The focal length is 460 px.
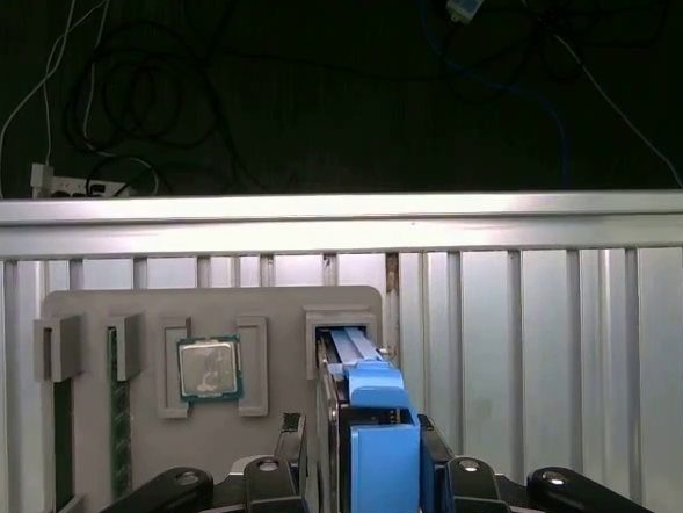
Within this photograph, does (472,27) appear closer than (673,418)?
No

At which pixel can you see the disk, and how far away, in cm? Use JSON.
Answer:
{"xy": [371, 436], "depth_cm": 13.2}

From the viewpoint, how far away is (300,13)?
1128 mm

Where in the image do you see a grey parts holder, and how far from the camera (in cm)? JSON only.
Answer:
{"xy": [92, 308], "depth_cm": 27.3}

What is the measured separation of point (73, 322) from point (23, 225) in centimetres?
7.3

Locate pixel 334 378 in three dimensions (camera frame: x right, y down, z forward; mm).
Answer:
(-2, 41, 156)

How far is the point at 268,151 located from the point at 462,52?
0.547 m

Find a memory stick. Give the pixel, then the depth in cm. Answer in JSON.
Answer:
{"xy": [117, 412], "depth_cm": 25.7}

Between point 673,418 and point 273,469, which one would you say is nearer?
point 273,469

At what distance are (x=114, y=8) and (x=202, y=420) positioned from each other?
1195 mm

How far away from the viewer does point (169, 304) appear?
0.276 m

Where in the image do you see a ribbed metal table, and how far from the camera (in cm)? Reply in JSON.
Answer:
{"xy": [543, 320], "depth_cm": 30.1}

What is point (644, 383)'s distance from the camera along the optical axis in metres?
0.305

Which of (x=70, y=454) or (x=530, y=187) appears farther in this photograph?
(x=530, y=187)

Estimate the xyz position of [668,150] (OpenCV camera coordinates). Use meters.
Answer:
(0.847, -0.275, 1.188)

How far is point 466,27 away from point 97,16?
3.011 ft

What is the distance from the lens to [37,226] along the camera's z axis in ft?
0.921

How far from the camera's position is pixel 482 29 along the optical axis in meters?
1.154

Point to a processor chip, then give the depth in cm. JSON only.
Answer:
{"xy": [209, 369], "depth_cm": 26.6}

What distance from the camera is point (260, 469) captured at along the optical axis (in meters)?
0.103

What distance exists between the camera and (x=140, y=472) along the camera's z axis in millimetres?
274

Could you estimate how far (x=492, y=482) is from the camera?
0.341 ft
